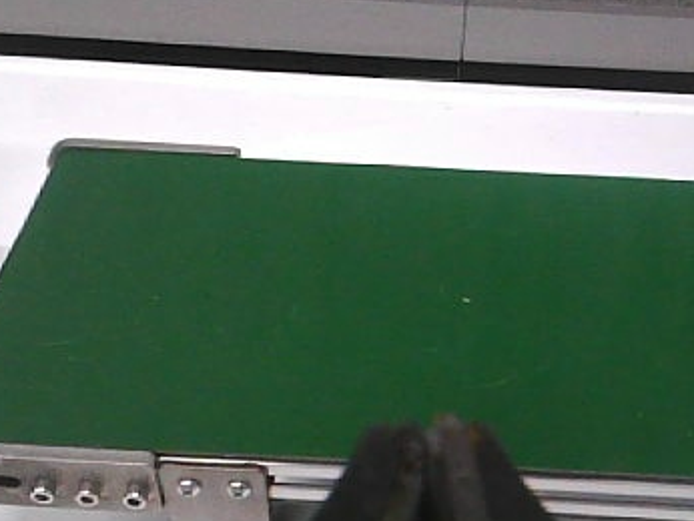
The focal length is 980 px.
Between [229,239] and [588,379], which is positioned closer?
[588,379]

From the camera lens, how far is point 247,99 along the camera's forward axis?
546 mm

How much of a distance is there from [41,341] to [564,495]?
176 mm

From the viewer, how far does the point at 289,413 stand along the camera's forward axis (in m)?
0.31

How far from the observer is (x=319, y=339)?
1.097 ft

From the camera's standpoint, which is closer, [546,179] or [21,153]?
[546,179]

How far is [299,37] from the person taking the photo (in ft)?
1.85

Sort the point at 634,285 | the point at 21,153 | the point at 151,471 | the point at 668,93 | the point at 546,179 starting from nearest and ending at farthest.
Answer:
the point at 151,471
the point at 634,285
the point at 546,179
the point at 21,153
the point at 668,93

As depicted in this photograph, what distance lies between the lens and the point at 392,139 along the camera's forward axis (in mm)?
524

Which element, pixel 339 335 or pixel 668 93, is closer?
pixel 339 335

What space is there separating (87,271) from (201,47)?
0.25 m

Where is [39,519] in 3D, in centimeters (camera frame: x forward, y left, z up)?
(36.1, 10.9, -9.2)

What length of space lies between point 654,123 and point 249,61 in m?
0.23

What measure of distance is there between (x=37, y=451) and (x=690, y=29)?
1.390ft

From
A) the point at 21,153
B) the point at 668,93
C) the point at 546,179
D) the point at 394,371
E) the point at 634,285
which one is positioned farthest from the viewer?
the point at 668,93

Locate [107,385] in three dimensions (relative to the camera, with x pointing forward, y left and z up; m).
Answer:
(0.320, 0.076, -0.040)

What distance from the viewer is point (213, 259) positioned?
0.36 meters

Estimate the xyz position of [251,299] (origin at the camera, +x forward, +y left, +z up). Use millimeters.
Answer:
(347, 33, -14)

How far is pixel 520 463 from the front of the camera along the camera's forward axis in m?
0.30

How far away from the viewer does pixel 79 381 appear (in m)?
0.32

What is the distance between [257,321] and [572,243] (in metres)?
0.12

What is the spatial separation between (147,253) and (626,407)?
17.7 centimetres

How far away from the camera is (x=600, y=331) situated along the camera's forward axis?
1.098ft
